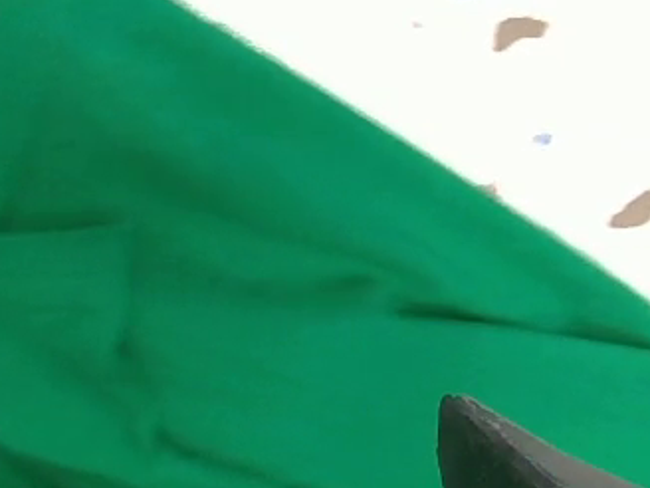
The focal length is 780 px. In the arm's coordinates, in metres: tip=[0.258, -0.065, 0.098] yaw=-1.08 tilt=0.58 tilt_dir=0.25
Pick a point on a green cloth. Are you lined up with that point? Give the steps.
Green cloth: pixel (211, 296)
Where the gripper would land: (176, 286)
Gap right in the image ≈ 0.010 m
Gap up in the image ≈ -0.004 m
Image right, in the arm's axes = (cos(yaw), sin(yaw)) = (cos(-1.08), sin(-1.08)) = (0.471, -0.882)
Image up, in the arm's axes = (-sin(yaw), cos(yaw)) = (0.882, 0.471)
Move = gap right × image right + gap up × image up = 0.010 × (0.471, -0.882) + (-0.004) × (0.882, 0.471) = (0.001, -0.011) m
New position = tip + move = (0.258, -0.065) + (0.001, -0.011) = (0.259, -0.076) m
Distance to move = √(0.001² + (-0.011)²) = 0.011 m
Lined up (within 0.02 m)? 0.011 < 0.02, so yes
